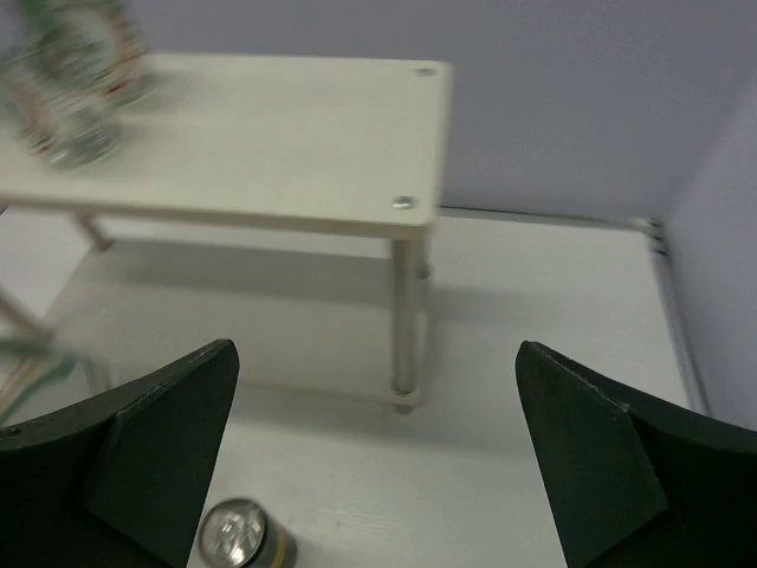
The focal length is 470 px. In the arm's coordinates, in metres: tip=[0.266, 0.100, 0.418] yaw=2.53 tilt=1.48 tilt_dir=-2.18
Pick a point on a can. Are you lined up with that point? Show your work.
Can: at (240, 537)
Spot straight below the gripper: (391, 537)
Gap right in the picture ≈ -0.118 m
Gap up in the picture ≈ -0.019 m
Picture right, in the arm's axes = (cos(yaw), sin(yaw)) = (cos(2.53), sin(2.53)) = (-0.819, 0.574)
Picture up, in the arm's axes = (-sin(yaw), cos(yaw)) = (-0.574, -0.819)
Move = gap right × picture right + gap up × picture up = -0.118 × (-0.819, 0.574) + (-0.019) × (-0.574, -0.819) = (0.108, -0.052) m
New position = tip + move = (0.266, 0.100) + (0.108, -0.052) = (0.374, 0.048) m
Distance to move = √(0.108² + (-0.052)²) = 0.120 m
Lined up (within 0.02 m)? 0.120 ≥ 0.02, so no
